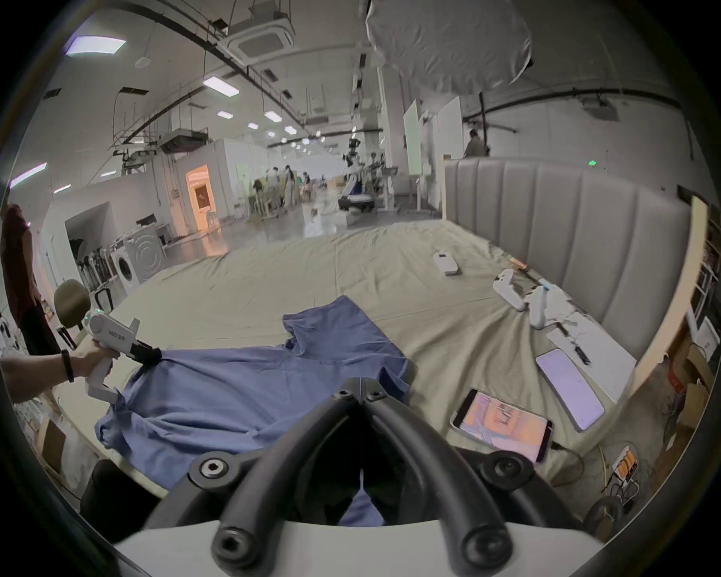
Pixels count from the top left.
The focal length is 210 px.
Input: Estimate the distance between the camera and pixel (372, 317). Report lengths in centimeters.
Output: 45.0 centimeters.
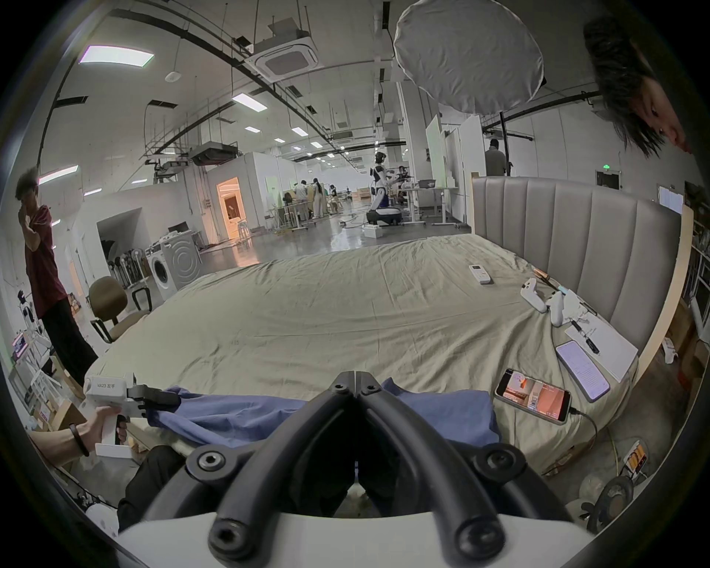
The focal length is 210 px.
Input: Estimate the distance between the camera and pixel (515, 247). Report lengths in centimeters.
Output: 73.6 centimeters.
